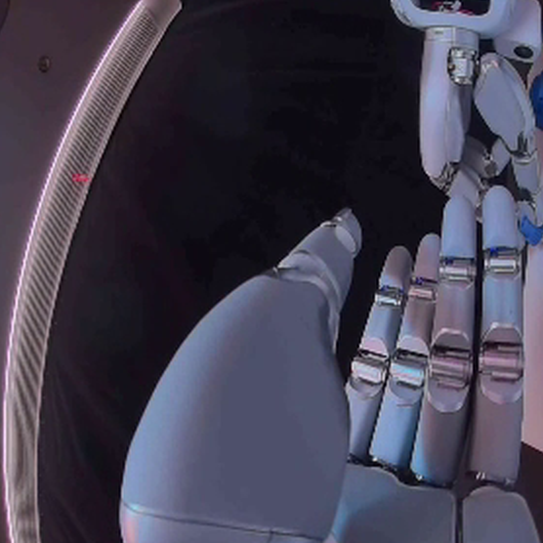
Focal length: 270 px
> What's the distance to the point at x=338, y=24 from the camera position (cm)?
75.1 centimeters
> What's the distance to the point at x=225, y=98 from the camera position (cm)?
84.0 centimeters
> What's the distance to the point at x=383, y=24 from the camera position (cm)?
69.0 centimeters
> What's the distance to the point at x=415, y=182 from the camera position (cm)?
55.7 centimeters
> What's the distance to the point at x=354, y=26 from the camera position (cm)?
72.7 centimeters
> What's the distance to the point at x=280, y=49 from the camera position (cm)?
81.0 centimeters
